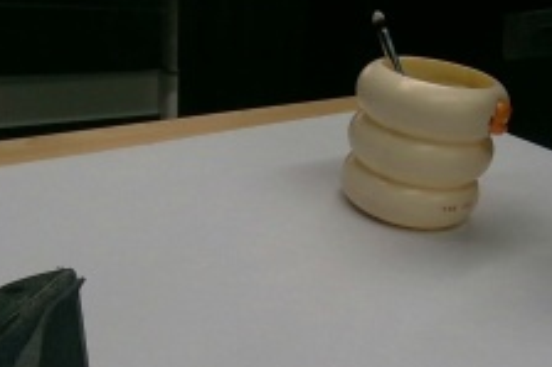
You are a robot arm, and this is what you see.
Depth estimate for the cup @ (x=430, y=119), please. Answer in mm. 330
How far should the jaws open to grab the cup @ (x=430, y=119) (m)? 0.097
